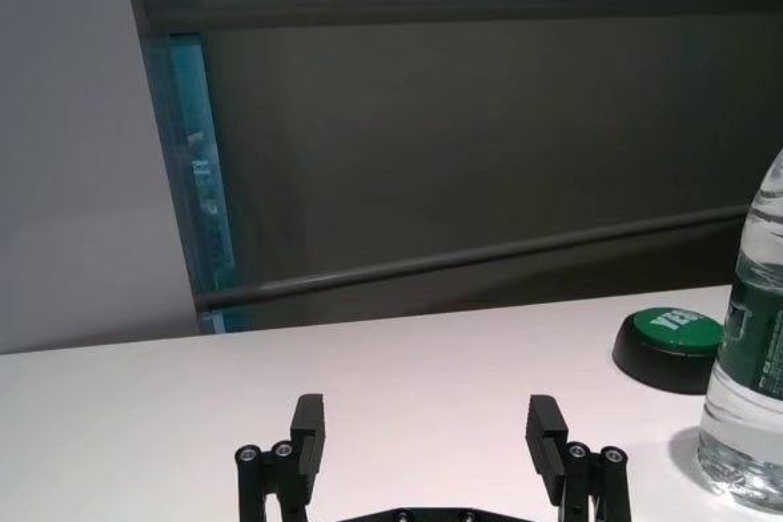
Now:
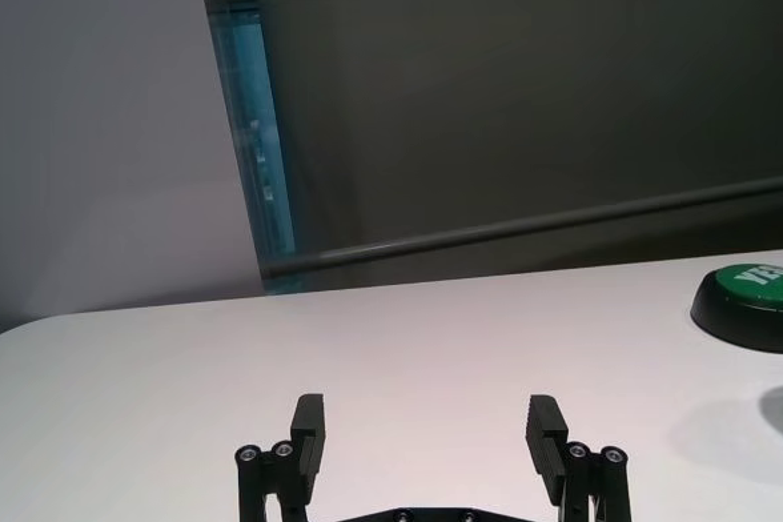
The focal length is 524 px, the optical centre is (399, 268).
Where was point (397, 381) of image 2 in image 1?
[219, 454]
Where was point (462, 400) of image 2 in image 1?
hidden
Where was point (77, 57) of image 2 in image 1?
out of view
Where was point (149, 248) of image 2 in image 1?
out of view
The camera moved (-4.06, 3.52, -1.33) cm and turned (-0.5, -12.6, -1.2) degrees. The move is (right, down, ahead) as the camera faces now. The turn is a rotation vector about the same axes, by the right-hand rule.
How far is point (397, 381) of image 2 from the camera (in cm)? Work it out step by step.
In image 1: (219, 454)
Lens distortion: small
Corrected for the turn = (219, 454) rotated by (0.5, 12.6, 1.2) degrees = (337, 437)
Parallax in x = 337 - 397 = -60 px
Pixels from centre = 337 - 399 = -62 px
Depth = (focal length * move right - pixels from centre * move ahead) / parallax = (524 * (-4.06) - (-62) * (-1.33)) / (-60) = (-2127.44 - 82.46) / (-60) = -2209.9 / (-60) = 36.8 cm
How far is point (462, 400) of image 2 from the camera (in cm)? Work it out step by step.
In image 1: hidden, so can't triangulate
Estimated depth ~ 33.4 cm
